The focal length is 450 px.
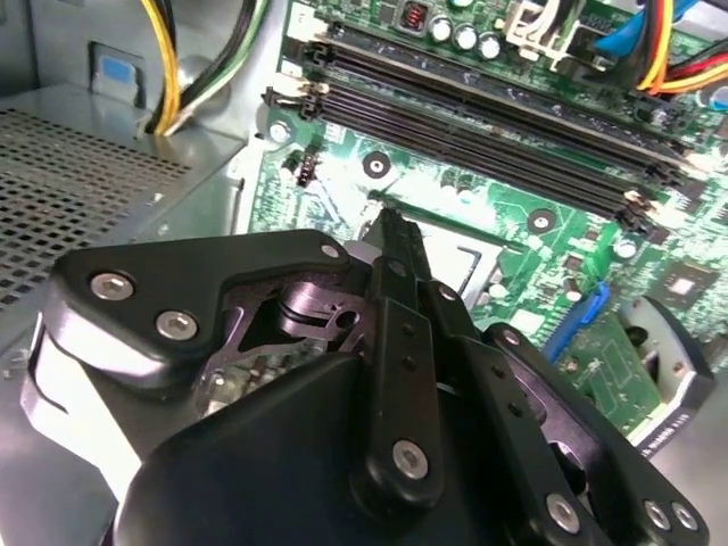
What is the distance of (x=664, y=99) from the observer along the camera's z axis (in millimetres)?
142

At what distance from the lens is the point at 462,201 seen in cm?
19.6

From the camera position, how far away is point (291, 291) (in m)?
0.113

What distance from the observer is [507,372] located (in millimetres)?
98

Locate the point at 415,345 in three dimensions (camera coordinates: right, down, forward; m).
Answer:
(0.011, 0.015, 0.092)

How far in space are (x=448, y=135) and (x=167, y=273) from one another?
12.9 centimetres

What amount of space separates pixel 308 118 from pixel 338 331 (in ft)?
0.300

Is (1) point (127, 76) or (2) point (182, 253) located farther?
(1) point (127, 76)

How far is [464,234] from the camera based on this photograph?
0.201 metres

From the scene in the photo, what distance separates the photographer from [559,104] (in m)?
0.162

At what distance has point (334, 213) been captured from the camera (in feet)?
0.683

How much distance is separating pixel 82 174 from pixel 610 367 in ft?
0.675

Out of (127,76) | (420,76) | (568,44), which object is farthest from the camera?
(127,76)

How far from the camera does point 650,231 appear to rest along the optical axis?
0.567 feet

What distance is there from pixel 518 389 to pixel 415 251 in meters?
0.063

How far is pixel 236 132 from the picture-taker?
0.667 ft

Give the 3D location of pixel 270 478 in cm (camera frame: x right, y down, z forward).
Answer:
(-1.2, 2.8, 6.0)

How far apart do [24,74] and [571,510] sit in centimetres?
25.5

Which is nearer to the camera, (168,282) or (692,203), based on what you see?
(168,282)

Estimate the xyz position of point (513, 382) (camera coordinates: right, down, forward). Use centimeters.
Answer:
(3.2, 2.4, 9.5)

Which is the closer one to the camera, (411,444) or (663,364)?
(411,444)

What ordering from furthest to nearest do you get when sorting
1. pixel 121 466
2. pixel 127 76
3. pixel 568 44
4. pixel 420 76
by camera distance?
1. pixel 127 76
2. pixel 420 76
3. pixel 568 44
4. pixel 121 466

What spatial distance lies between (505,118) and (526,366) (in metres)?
0.101
